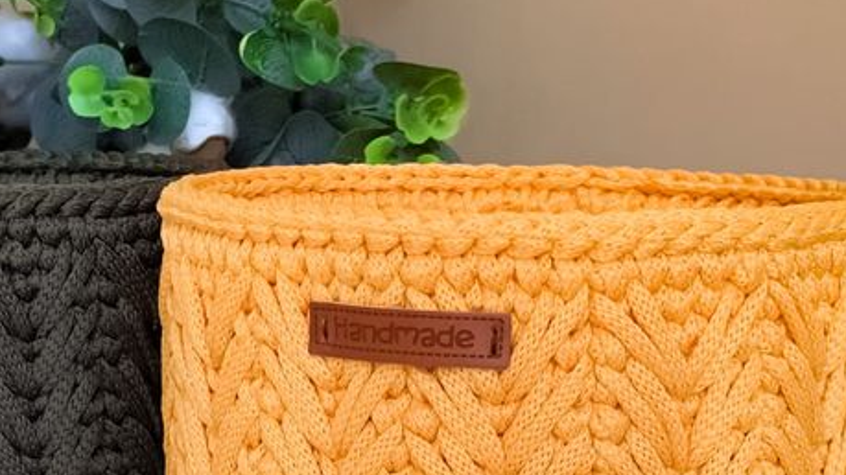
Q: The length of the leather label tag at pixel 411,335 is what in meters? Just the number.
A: 0.049
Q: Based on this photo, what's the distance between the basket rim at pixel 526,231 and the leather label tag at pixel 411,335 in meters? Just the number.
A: 0.037
